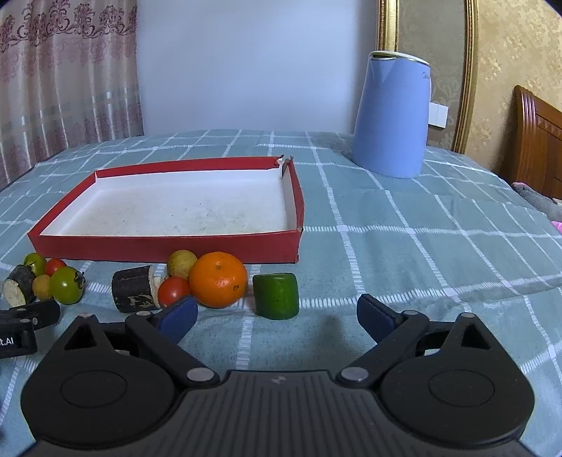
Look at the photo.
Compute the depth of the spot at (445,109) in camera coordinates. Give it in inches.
Somewhere near 30.3 in.
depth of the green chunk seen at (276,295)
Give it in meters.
It's 0.173 m away.
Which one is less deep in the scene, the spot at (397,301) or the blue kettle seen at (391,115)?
The spot at (397,301) is nearer the lens.
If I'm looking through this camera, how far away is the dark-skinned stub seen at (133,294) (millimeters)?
168 mm, roughly.
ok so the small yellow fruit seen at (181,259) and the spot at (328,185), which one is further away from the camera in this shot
The farther one is the spot at (328,185).
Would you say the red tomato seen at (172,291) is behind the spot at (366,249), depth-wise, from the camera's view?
no
